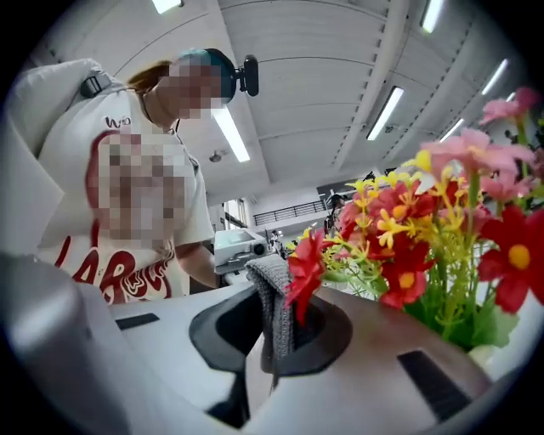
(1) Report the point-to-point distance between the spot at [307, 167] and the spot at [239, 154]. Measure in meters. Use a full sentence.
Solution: The segment joining the spot at [307, 167] and the spot at [239, 154] has a length of 2.10 meters.
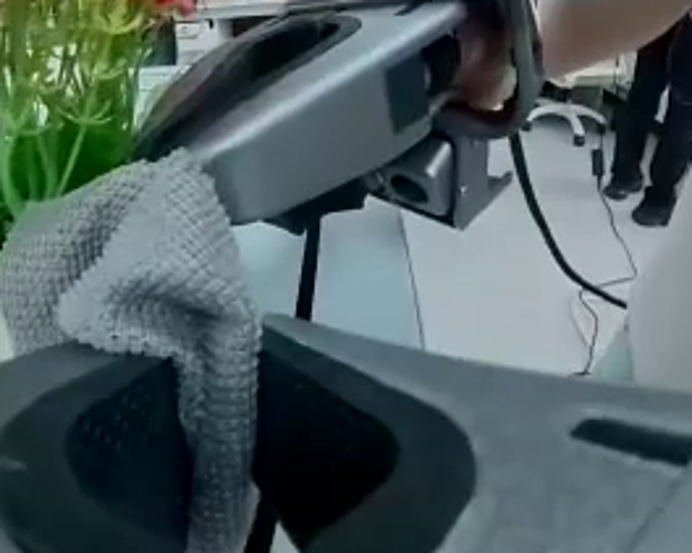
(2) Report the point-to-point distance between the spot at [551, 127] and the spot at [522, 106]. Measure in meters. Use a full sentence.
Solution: The segment joining the spot at [551, 127] and the spot at [522, 106] has a length of 2.78 meters.
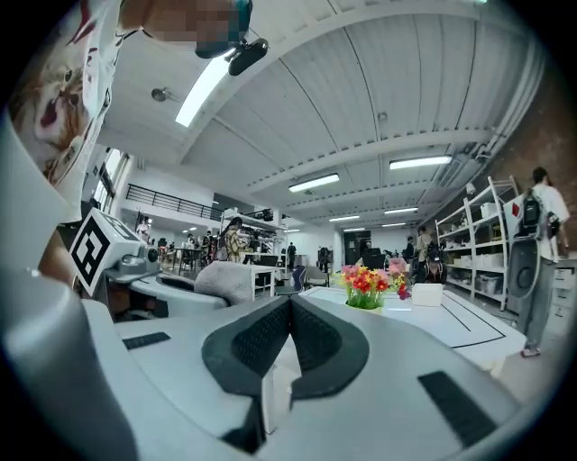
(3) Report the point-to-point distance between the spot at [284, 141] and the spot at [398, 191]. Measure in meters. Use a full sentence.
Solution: The segment joining the spot at [284, 141] and the spot at [398, 191] has a length of 3.56 meters.
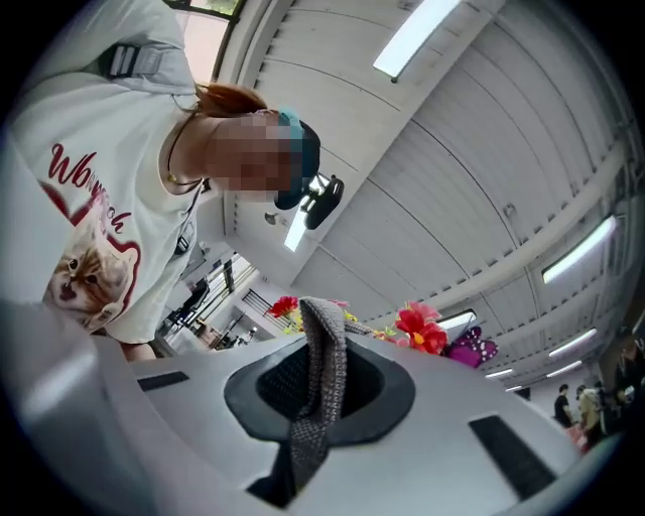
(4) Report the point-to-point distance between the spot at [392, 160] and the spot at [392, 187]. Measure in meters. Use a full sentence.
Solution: The segment joining the spot at [392, 160] and the spot at [392, 187] has a length of 0.29 meters.
